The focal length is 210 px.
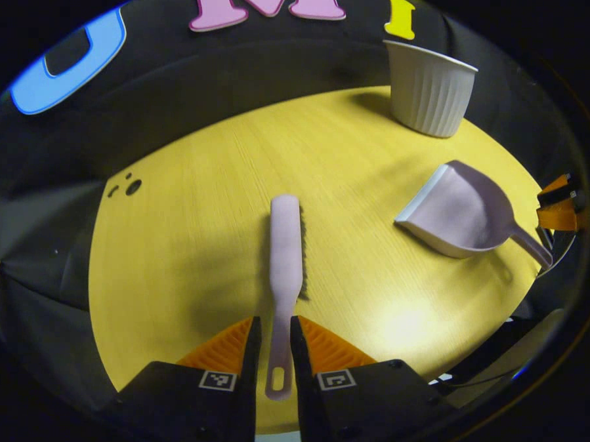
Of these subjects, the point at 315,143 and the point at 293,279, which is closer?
the point at 293,279

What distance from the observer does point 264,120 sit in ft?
1.169

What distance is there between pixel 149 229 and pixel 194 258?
9.6 cm

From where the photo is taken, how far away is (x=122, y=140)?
0.275 metres

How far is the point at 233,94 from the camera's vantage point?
31.9 cm

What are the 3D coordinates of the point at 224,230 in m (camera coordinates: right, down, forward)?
(-0.081, 0.012, 0.231)

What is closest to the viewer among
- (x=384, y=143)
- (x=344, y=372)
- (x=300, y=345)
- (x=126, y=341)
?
(x=344, y=372)

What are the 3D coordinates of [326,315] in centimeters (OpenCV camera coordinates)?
(3.1, 9.7, 17.2)

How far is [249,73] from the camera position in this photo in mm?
279

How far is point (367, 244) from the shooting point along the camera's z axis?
0.207 m

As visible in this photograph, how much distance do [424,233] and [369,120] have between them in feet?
0.858

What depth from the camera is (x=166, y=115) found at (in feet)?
0.940

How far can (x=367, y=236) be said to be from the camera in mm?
212

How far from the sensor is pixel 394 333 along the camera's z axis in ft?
0.510

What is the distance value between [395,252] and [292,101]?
397mm

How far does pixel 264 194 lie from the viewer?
0.254 meters

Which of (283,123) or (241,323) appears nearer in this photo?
(241,323)

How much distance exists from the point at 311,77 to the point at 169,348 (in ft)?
1.847

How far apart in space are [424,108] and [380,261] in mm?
308

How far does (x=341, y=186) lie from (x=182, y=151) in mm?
290

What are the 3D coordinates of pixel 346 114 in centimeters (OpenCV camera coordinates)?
(10.4, -23.0, 34.8)

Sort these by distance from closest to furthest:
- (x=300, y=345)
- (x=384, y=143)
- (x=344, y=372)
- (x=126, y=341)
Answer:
(x=344, y=372), (x=300, y=345), (x=126, y=341), (x=384, y=143)

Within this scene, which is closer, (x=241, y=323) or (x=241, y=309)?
(x=241, y=323)
